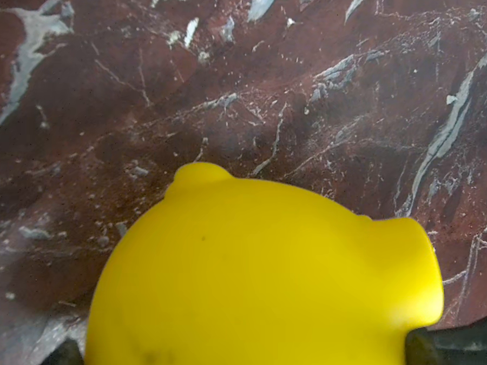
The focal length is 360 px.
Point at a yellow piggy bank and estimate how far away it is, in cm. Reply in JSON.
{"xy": [246, 328], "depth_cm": 8.1}
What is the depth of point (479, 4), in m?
0.242
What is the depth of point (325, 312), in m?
0.084
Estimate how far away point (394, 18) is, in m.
0.208
